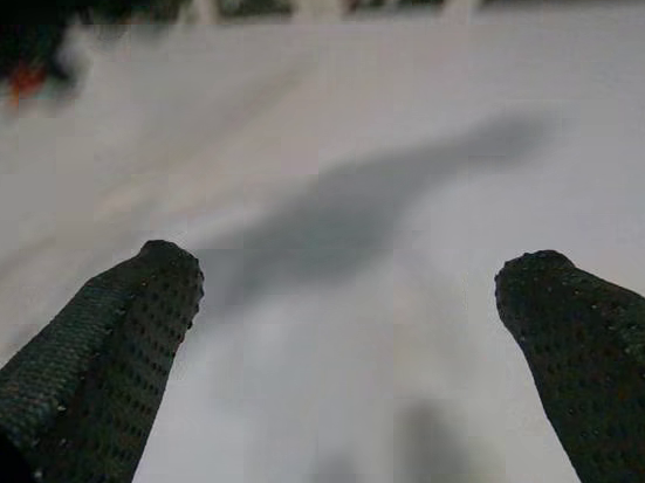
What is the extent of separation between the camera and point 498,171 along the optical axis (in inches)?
9.93

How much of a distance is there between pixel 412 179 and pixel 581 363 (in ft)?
0.630

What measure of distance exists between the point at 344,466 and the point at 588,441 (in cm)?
9.0

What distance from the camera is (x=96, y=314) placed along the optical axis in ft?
0.226

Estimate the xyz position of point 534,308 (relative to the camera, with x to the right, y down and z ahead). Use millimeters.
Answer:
(41, 13, 92)

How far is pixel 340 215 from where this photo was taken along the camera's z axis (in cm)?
24.9

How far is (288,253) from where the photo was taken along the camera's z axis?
0.769 feet

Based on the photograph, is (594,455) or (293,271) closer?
(594,455)

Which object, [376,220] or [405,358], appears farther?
[376,220]

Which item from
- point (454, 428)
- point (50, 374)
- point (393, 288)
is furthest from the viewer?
point (393, 288)

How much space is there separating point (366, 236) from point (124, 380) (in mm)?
170

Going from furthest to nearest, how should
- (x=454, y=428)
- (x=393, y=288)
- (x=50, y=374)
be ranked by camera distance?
(x=393, y=288) → (x=454, y=428) → (x=50, y=374)

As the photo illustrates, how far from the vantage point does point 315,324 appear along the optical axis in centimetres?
19.7

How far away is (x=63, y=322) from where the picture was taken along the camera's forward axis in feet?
0.221

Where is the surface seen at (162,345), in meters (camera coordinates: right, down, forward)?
(-0.029, 0.019, 0.087)

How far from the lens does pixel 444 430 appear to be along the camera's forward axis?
0.495ft

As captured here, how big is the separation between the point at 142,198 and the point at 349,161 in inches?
5.30

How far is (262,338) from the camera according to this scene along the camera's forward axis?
0.645 ft

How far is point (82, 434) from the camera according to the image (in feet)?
0.202

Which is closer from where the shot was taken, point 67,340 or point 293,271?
point 67,340

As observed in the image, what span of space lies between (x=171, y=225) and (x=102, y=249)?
0.129 feet

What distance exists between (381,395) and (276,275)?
8.0 centimetres

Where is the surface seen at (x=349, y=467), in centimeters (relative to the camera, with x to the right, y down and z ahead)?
(0.8, 7.0, 14.9)
